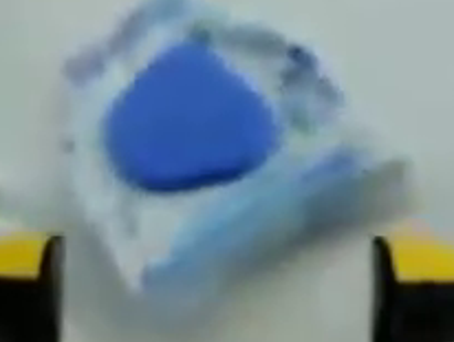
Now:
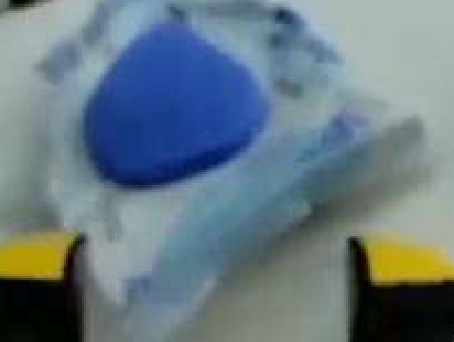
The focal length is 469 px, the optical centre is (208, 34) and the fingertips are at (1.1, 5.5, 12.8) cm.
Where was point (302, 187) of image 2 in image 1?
[302, 208]
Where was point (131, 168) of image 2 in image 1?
[148, 175]
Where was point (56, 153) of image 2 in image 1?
[79, 152]
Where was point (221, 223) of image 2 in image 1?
[228, 233]
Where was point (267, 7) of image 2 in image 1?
[286, 45]
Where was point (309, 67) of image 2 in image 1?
[317, 103]
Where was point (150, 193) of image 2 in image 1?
[166, 198]
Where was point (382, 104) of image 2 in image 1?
[378, 144]
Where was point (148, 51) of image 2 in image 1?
[171, 70]
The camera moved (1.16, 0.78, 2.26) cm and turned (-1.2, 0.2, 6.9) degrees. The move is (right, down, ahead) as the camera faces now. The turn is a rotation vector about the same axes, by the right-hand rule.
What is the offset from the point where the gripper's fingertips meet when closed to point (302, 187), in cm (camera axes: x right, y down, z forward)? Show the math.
Match in image 1: (302, 208)
Lens distortion: too large to triangulate
Estimated depth ≈ 12.9 cm
Right of the camera ≈ 2.7 cm
Down from the camera ≈ 4.4 cm
Offset = (right, down, depth) - fingertips = (2.7, 4.4, 12.9) - (1.1, 5.5, 12.8) = (1.6, -1.1, 0.1) cm
Between the fingers? maybe
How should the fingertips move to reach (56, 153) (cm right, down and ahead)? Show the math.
Match in image 1: (79, 152)
Lens distortion: too large to triangulate
Estimated depth ≈ 21.7 cm
Right of the camera ≈ -7.5 cm
Down from the camera ≈ 5.9 cm
Offset = (right, down, depth) - fingertips = (-7.5, 5.9, 21.7) - (1.1, 5.5, 12.8) = (-8.6, 0.4, 8.9) cm
Between the fingers? no
